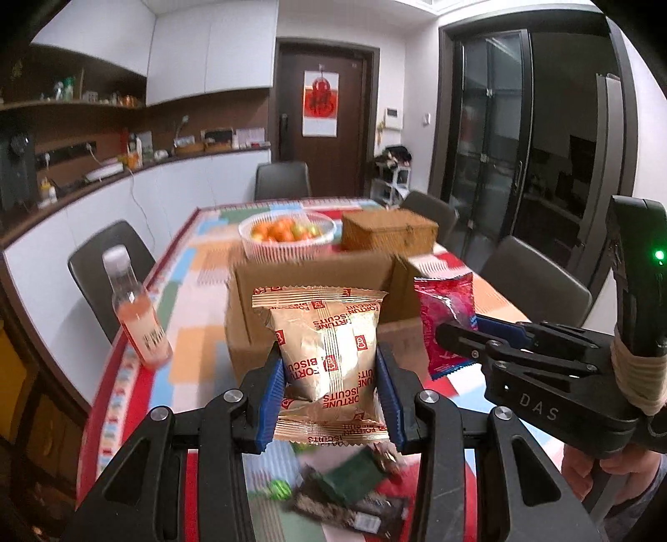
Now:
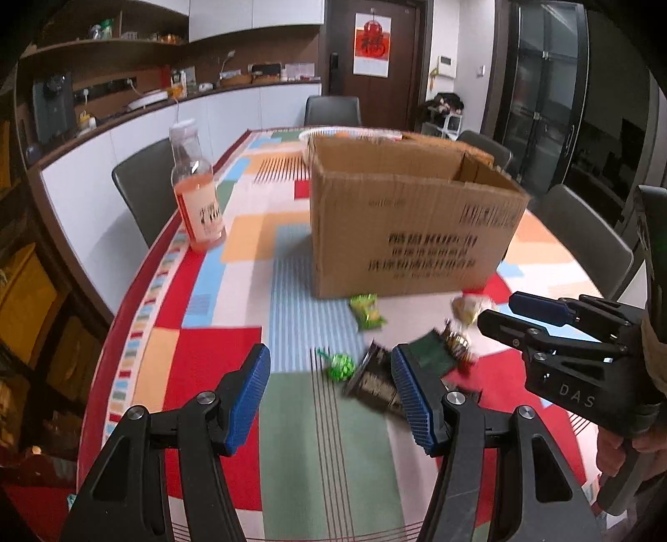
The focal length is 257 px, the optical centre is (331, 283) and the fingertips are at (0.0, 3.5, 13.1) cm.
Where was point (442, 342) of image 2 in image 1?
[372, 459]
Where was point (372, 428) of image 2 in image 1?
[312, 536]
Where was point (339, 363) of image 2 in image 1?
[277, 487]
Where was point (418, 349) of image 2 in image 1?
[350, 467]
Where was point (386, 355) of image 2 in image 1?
[317, 474]
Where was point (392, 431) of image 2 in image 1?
[328, 536]
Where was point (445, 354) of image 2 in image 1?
[374, 469]
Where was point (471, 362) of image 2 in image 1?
[400, 473]
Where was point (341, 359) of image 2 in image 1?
[279, 483]
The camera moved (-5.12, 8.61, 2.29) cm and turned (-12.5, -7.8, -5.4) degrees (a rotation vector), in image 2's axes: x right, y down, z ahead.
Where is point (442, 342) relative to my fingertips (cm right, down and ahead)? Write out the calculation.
In image 1: (372, 459)
Lens distortion: too large to triangulate
Estimated depth ≈ 24.7 cm
Right of the camera ≈ 11.7 cm
Down from the camera ≈ 6.2 cm
Offset = (right, down, depth) - fingertips = (11.7, 6.2, 24.7) - (0.0, 3.5, 13.1) = (11.7, 2.7, 11.6) cm
Between the fingers? no
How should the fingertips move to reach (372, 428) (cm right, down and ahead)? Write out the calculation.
In image 1: (312, 536)
Lens distortion: too large to triangulate
Estimated depth ≈ 19.5 cm
Right of the camera ≈ 3.6 cm
Down from the camera ≈ 12.6 cm
Offset = (right, down, depth) - fingertips = (3.6, 12.6, 19.5) - (0.0, 3.5, 13.1) = (3.6, 9.1, 6.4) cm
Between the fingers? no
